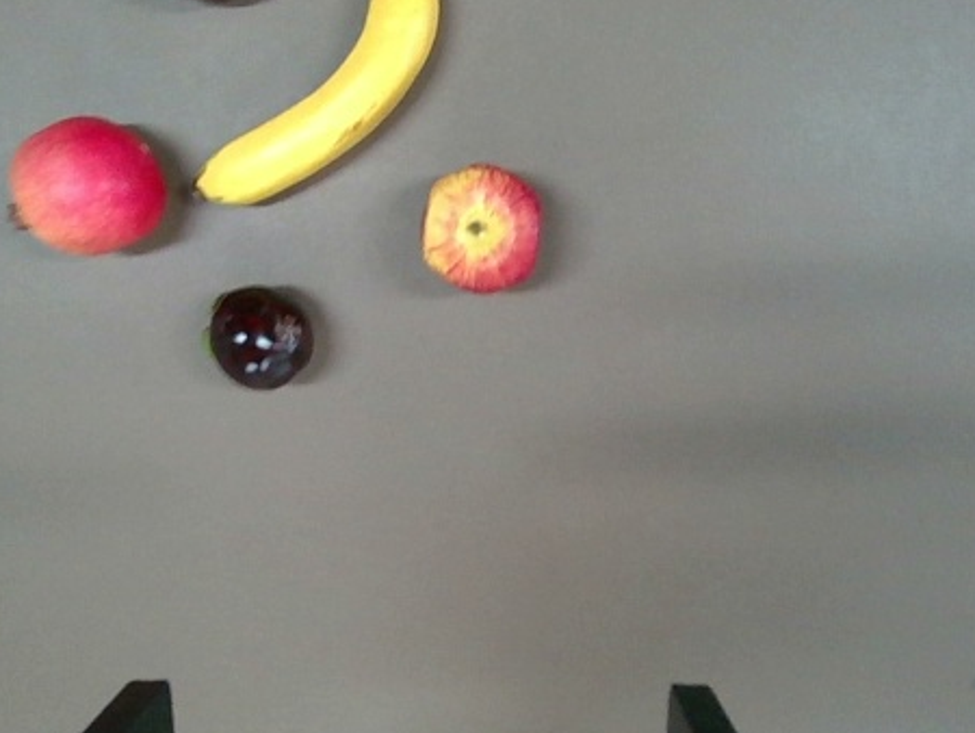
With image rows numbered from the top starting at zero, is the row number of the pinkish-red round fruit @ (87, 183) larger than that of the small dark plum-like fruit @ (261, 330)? no
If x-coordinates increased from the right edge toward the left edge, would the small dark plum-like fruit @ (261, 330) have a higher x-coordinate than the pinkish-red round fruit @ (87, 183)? no
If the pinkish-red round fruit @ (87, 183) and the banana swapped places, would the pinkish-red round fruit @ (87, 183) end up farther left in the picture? no
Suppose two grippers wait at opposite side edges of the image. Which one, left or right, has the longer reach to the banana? right
